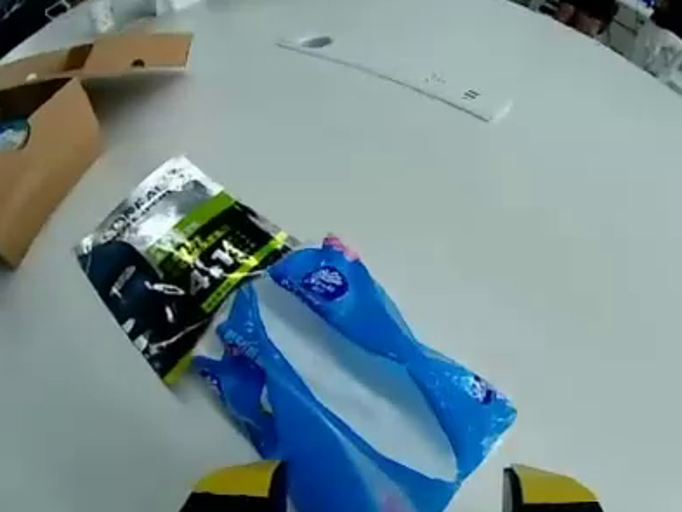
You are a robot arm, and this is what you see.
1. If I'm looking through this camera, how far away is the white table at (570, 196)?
Roughly 26.9 cm from the viewpoint.
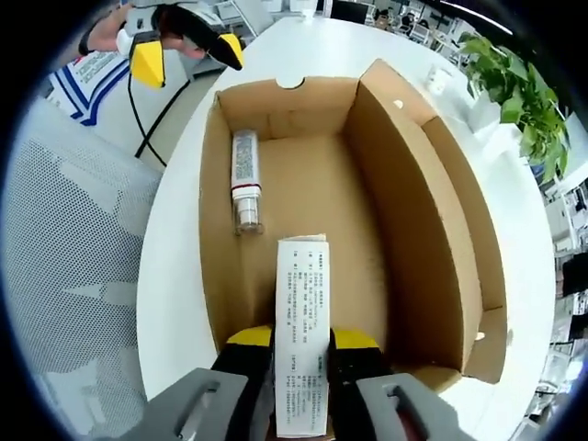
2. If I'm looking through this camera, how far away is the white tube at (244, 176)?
Roughly 17.4 cm from the viewpoint.
